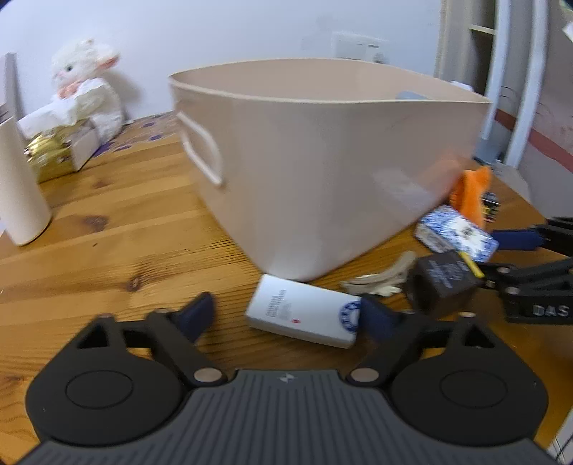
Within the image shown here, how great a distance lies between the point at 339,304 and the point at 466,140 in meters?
0.17

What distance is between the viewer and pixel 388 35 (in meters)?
0.55

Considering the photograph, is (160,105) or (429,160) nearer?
(429,160)

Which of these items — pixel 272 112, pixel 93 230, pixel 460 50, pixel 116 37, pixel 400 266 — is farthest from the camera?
pixel 460 50

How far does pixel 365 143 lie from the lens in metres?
0.10

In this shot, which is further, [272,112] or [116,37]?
[116,37]

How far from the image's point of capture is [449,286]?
5.19 inches

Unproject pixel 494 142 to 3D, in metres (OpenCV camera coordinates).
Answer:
(0.623, -0.273, 0.595)

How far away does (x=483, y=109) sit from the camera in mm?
165

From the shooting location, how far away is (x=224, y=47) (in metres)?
0.47

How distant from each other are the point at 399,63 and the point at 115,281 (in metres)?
0.83

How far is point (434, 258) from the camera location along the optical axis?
0.487ft

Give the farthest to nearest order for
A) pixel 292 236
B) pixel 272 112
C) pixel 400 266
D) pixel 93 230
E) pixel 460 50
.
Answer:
pixel 460 50 > pixel 93 230 > pixel 400 266 > pixel 292 236 > pixel 272 112

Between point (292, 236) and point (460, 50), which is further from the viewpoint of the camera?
point (460, 50)

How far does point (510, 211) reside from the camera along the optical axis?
24.8cm

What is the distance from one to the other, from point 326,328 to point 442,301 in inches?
2.69

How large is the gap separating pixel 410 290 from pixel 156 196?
0.25m

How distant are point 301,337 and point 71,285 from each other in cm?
18.4

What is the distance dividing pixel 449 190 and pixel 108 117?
0.54 metres

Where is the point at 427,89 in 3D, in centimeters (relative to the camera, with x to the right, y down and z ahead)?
(17.8, -18.4, 27.3)

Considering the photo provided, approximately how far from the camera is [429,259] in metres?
0.15

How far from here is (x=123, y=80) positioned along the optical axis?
426 mm

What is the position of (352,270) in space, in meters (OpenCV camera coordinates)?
(0.045, 0.026, 0.180)
